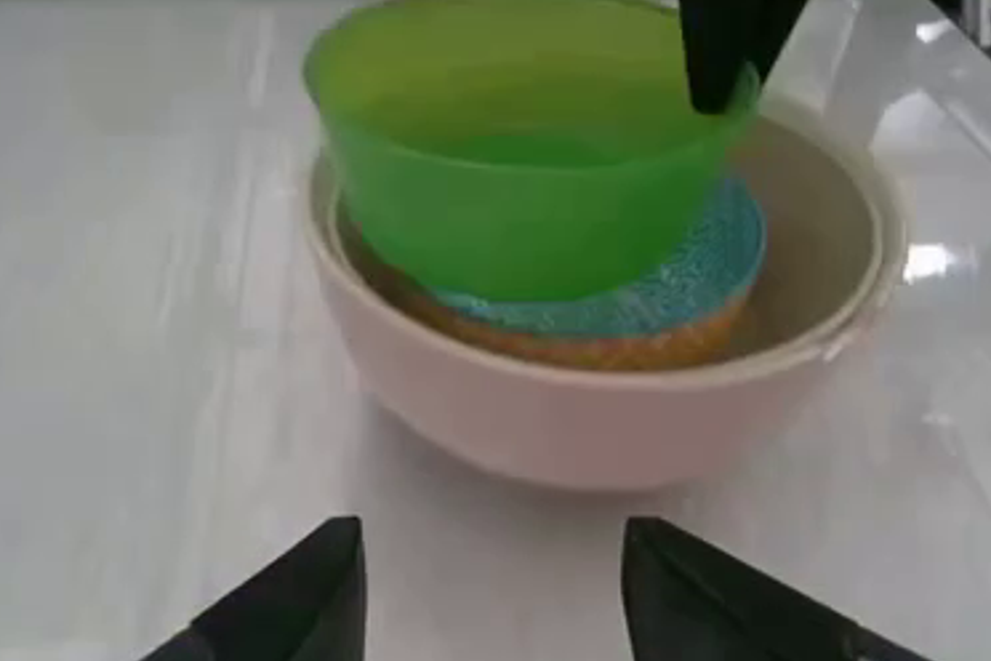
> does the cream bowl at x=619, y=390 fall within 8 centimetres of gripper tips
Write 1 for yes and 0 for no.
0
